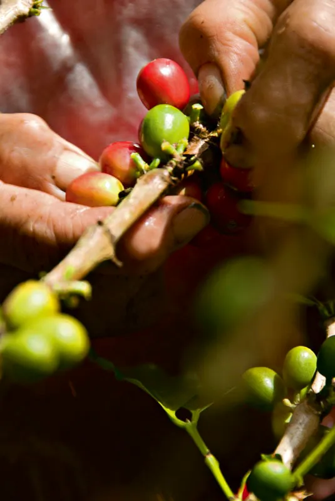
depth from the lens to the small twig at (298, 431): 22.3 cm
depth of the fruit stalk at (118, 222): 20.1 cm
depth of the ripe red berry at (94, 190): 25.1 cm
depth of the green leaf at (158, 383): 25.9 cm
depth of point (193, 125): 26.7 cm
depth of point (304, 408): 22.7 cm
